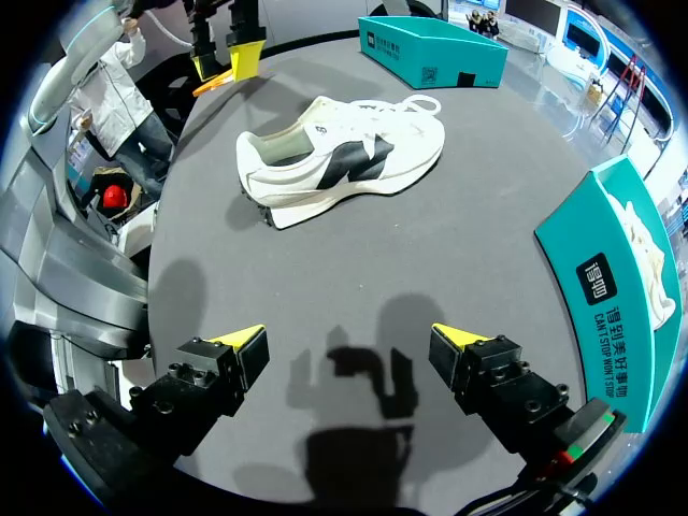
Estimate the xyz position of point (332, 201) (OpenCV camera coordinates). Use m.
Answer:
(-0.021, -0.059, 0.290)

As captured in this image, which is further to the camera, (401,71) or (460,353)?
(401,71)

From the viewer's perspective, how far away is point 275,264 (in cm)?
27.3

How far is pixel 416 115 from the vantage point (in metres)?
0.268

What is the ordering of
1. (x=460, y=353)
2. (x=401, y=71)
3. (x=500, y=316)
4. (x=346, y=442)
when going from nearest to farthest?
(x=460, y=353) → (x=346, y=442) → (x=500, y=316) → (x=401, y=71)

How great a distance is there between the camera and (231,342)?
3.36 inches

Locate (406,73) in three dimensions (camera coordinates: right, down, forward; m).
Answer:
(0.137, -0.409, 0.410)

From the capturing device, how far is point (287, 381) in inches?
8.40

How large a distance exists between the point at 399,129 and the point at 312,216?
15.8 cm

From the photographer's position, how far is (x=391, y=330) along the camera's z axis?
228 millimetres

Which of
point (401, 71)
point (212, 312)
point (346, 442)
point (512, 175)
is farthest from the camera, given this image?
point (401, 71)

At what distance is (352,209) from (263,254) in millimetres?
129

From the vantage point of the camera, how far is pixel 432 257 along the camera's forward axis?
10.09 inches

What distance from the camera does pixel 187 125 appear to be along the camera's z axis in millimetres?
494

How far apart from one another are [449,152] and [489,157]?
7.6cm

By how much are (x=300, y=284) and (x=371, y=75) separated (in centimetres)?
54.1

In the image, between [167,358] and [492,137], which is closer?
[167,358]

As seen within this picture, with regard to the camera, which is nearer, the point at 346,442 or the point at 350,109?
the point at 346,442

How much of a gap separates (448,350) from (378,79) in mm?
596

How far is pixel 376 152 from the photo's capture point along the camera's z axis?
0.249m

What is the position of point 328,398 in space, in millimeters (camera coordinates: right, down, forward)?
(-21, 159, 203)

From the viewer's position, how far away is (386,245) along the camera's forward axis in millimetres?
269

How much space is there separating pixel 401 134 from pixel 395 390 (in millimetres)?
294
